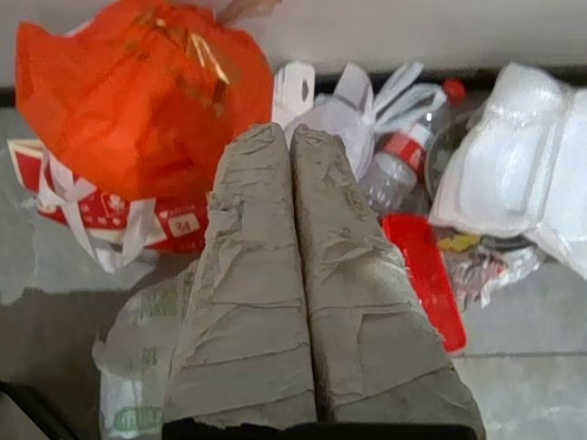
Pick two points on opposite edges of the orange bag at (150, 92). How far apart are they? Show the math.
True size ≈ 23.7 cm
Opposite edges: (16, 97), (271, 88)
Apparent size = √((271 - 16)² + (97 - 88)²) = 255 px
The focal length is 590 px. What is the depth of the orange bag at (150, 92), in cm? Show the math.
Distance = focal length · true size / apparent size = 590 · 23.7 / 255 = 54.8 cm
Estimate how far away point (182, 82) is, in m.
0.532
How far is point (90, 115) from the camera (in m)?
0.512
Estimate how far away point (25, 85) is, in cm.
52.4
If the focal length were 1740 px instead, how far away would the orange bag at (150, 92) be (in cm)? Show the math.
Distance = focal length · true size / apparent size = 1740 · 23.7 / 255 = 161.7 cm
